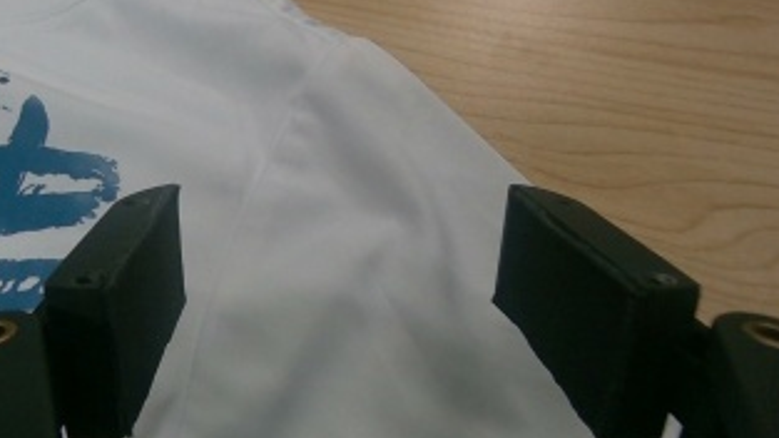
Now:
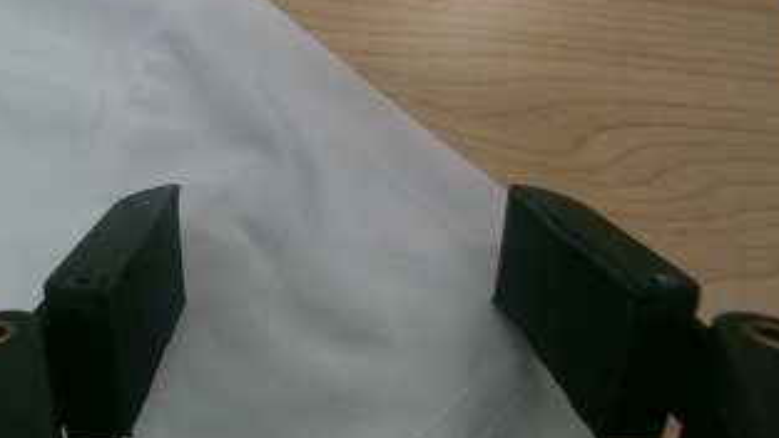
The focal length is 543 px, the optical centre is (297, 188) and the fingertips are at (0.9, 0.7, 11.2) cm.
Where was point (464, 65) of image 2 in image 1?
[578, 135]
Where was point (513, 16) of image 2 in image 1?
[625, 86]
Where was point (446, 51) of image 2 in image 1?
[561, 118]
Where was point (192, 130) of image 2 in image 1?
[336, 193]
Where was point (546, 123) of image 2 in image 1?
[660, 198]
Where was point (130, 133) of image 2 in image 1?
[276, 191]
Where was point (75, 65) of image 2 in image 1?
[219, 118]
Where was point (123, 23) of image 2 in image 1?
[264, 79]
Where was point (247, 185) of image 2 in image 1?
[391, 252]
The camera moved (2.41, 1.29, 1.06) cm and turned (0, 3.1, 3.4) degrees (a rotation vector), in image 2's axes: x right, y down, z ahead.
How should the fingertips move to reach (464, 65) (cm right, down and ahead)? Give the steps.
In image 1: (578, 135)
Lens distortion: small
With the camera's turn undone = (578, 135) rotated by (0, -3.1, -3.4) degrees = (538, 121)
Parallax in x = 538 − 464 = 74 px
Pixels from centre = 538 − 297 = 241 px
Depth = (focal length × move right − pixels from centre × move ahead) / parallax = (543 × 2.41 − 241 × 1.06) / 74 = (1308.63 − 255.46) / 74 = 1053.17 / 74 = 14.2 cm
Right of the camera = (x − centre x) × depth / focal length = (464 − 297) × 14.2 / 543 = 4.4 cm
Down from the camera = (y − centre y) × depth / focal length = (65 − 188) × 14.2 / 543 = -3.2 cm
From the fingertips = (right, down, depth) − fingertips = (4.4, -3.2, 14.2) − (0.9, 0.7, 11.2) = (3.5, -3.9, 3.0) cm
Between the fingers? no
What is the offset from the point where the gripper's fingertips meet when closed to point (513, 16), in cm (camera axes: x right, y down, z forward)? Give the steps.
In image 1: (625, 86)
Lens distortion: small
With the camera's turn undone = (625, 86) rotated by (0, -3.1, -3.4) degrees = (580, 71)
Parallax in x = 580 − 513 = 67 px
Pixels from centre = 580 − 297 = 283 px
Depth = (focal length × move right − pixels from centre × move ahead) / parallax = (543 × 2.41 − 283 × 1.06) / 67 = (1308.63 − 299.98) / 67 = 1008.65 / 67 = 15.1 cm
Right of the camera = (x − centre x) × depth / focal length = (513 − 297) × 15.1 / 543 = 6.0 cm
Down from the camera = (y − centre y) × depth / focal length = (16 − 188) × 15.1 / 543 = -4.8 cm
From the fingertips = (right, down, depth) − fingertips = (6.0, -4.8, 15.1) − (0.9, 0.7, 11.2) = (5.1, -5.5, 3.9) cm
Between the fingers? no
